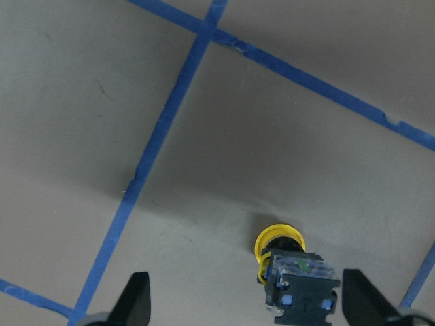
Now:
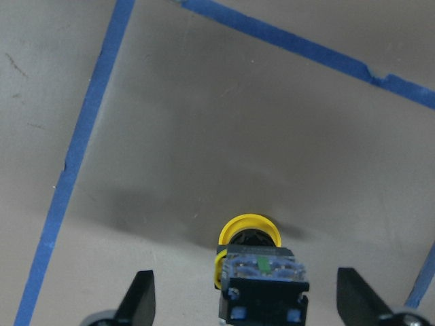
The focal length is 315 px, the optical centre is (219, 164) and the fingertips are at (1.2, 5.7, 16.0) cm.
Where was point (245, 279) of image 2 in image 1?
[294, 275]
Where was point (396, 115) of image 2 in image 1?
[404, 153]
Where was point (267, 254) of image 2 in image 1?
[303, 258]
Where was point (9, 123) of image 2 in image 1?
[92, 137]
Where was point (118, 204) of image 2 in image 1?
[176, 207]
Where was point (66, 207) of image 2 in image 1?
[132, 208]
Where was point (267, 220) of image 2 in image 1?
[295, 230]
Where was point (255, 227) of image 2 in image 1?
[288, 235]
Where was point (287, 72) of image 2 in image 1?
[321, 113]
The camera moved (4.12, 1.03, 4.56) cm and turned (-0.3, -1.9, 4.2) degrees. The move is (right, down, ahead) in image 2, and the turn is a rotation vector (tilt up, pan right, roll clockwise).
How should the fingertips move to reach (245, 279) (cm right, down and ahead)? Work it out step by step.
In image 1: (294, 275)
Lens distortion: small
With the camera's turn undone = (294, 275) rotated by (0.3, 1.9, -4.2) degrees = (313, 268)
Parallax in x = 313 - 245 = 68 px
Pixels from centre = 313 - 219 = 94 px
Depth = (focal length × move right - pixels from centre × move ahead) / parallax = (315 × 4.12 - 94 × 4.56) / 68 = (1297.8 - 428.64) / 68 = 869.16 / 68 = 12.8 cm
Right of the camera = (x - centre x) × depth / focal length = (245 - 219) × 12.8 / 315 = 1.1 cm
Down from the camera = (y - centre y) × depth / focal length = (279 - 164) × 12.8 / 315 = 4.7 cm
From the fingertips = (right, down, depth) - fingertips = (1.1, 4.7, 12.8) - (1.2, 5.7, 16.0) = (-0.1, -1.0, -3.2) cm
Between the fingers? maybe
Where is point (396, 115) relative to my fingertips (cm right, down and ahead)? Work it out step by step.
In image 1: (404, 153)
Lens distortion: small
With the camera's turn undone = (404, 153) rotated by (0.3, 1.9, -4.2) degrees = (417, 137)
Parallax in y = 137 - 115 = 22 px
Pixels from centre = 137 - 164 = -27 px
Depth = (focal length × move down - pixels from centre × move ahead) / parallax = (315 × 1.03 - (-27) × 4.56) / 22 = (324.45 - (-123.12)) / 22 = 447.57 / 22 = 20.3 cm
Right of the camera = (x - centre x) × depth / focal length = (396 - 219) × 20.3 / 315 = 11.4 cm
Down from the camera = (y - centre y) × depth / focal length = (115 - 164) × 20.3 / 315 = -3.2 cm
From the fingertips = (right, down, depth) - fingertips = (11.4, -3.2, 20.3) - (1.2, 5.7, 16.0) = (10.2, -8.9, 4.3) cm
Between the fingers? no
